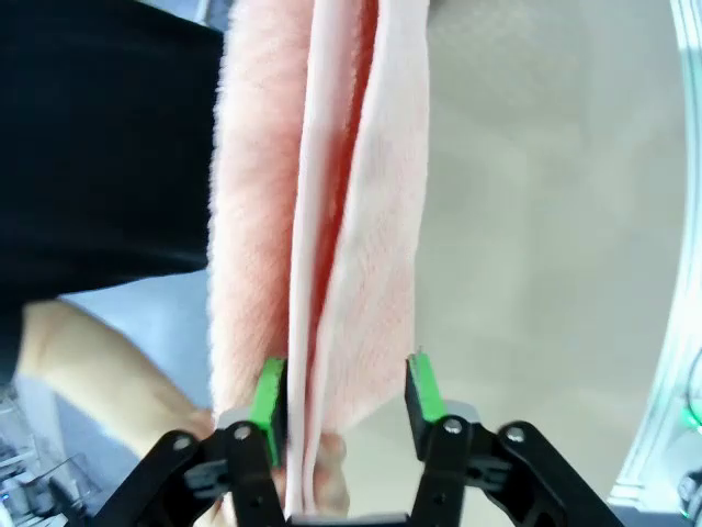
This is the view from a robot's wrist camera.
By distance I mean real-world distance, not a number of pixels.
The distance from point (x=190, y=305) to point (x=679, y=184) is 193 centimetres.
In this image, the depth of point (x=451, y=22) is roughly 49 centimetres.
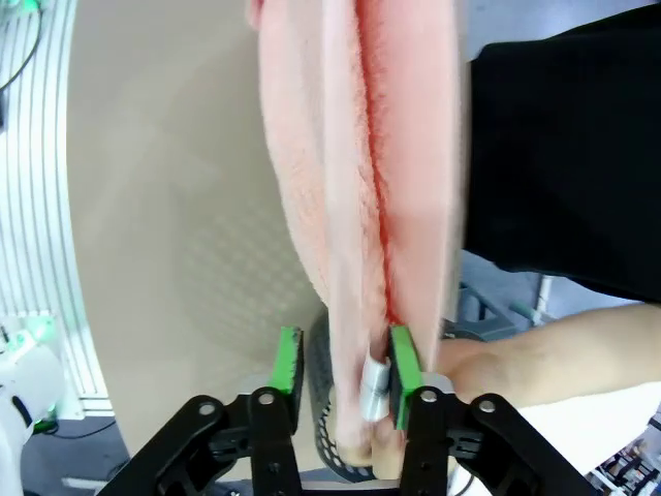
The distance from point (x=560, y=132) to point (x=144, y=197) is 55 centimetres.
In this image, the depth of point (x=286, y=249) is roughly 52 centimetres.
